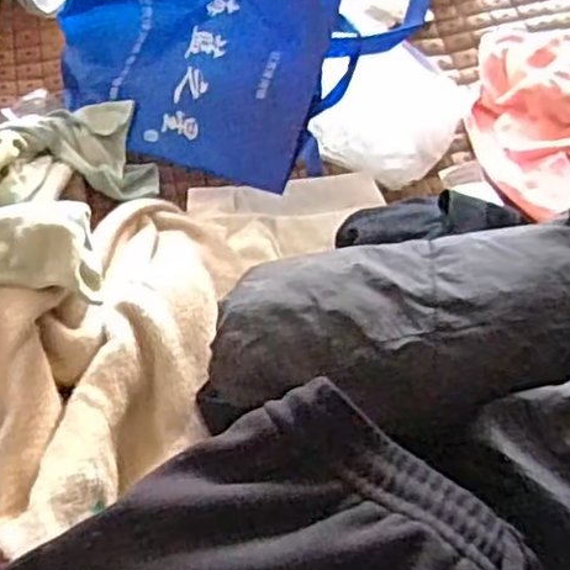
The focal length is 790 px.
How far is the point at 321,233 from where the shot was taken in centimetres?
91.1

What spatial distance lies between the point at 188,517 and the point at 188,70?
521 mm

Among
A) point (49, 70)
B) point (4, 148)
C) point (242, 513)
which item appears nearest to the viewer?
point (242, 513)

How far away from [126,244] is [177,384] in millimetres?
167

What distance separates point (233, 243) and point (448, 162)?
0.31 m

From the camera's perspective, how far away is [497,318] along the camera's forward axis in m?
0.66

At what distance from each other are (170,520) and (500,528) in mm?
225

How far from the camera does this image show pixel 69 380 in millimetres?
704

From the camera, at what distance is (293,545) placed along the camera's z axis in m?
0.58

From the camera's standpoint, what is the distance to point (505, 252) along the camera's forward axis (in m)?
0.68

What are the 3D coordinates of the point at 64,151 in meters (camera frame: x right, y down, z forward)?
(-0.257, -0.156, 0.886)

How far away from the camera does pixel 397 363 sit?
65.4 centimetres

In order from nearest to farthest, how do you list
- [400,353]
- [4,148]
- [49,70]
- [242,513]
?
[242,513]
[400,353]
[4,148]
[49,70]

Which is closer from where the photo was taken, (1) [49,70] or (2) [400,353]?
(2) [400,353]

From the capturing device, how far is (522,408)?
0.64 meters

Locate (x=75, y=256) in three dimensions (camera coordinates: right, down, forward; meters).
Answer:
(-0.179, -0.025, 0.657)

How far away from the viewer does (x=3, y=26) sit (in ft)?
3.63

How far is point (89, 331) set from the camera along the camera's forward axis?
2.346 feet

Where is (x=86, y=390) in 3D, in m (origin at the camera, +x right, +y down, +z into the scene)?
(-0.175, 0.092, 0.688)

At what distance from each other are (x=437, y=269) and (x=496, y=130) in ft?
1.36

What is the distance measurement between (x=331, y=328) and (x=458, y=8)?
71.4 cm

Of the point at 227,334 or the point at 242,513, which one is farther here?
the point at 227,334

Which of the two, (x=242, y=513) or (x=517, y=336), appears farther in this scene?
(x=517, y=336)
